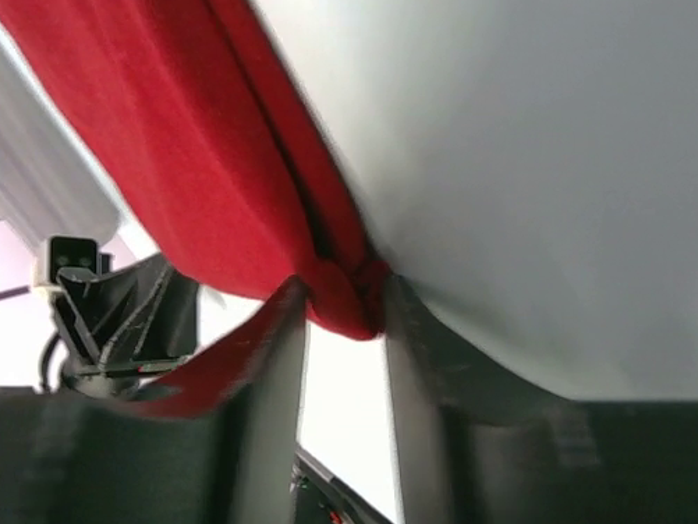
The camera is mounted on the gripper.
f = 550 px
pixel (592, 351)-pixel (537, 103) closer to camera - Pixel (537, 103)
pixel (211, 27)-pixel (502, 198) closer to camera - Pixel (502, 198)
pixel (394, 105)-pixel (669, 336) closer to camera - Pixel (669, 336)
